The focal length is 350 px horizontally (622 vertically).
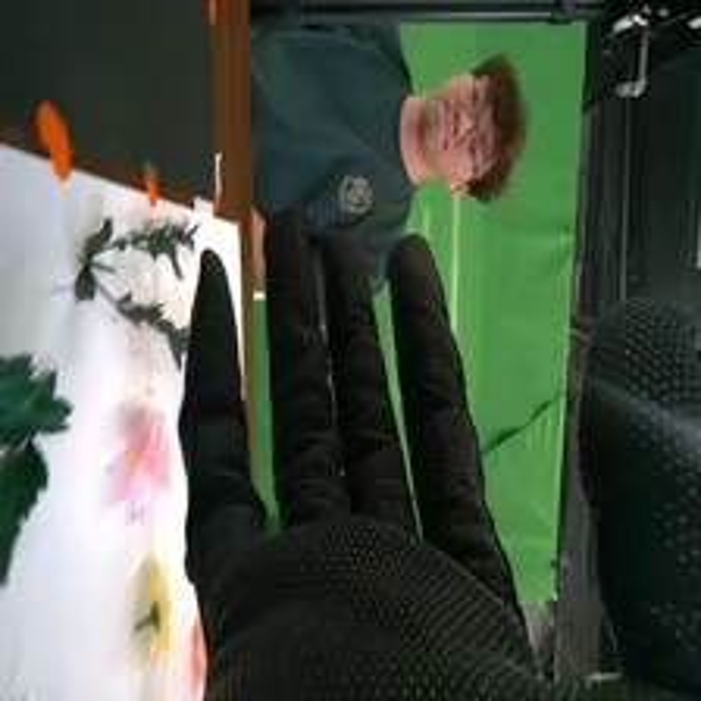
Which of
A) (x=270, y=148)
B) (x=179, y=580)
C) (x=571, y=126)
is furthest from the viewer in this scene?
(x=571, y=126)

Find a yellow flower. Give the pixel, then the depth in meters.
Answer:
[154,611], 0.267 meters

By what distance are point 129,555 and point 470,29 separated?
152.7 cm

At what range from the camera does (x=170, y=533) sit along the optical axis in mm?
292

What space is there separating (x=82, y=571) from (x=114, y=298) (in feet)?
0.307

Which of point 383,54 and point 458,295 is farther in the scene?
point 458,295

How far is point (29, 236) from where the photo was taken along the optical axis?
0.565 feet

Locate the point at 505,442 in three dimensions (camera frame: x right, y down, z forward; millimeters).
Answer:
(615, 217, 1432)

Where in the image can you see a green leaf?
(29, 411)

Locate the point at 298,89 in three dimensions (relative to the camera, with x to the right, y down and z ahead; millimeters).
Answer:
(-129, -342, 829)

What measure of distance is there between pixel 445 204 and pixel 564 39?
23.22 inches

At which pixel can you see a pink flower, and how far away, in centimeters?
[145,458], 25.8 centimeters

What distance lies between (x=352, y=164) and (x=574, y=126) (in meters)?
1.057

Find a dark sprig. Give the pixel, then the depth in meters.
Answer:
(89, 283), 0.206 meters

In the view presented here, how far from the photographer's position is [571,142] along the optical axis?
140.0 centimetres

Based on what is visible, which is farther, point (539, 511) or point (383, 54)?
point (539, 511)

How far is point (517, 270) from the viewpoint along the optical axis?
142.5 cm

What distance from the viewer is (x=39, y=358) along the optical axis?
176mm

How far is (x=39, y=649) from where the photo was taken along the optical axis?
0.576 feet

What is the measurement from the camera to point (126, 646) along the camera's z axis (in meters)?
0.238

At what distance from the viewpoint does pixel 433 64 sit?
139.2cm
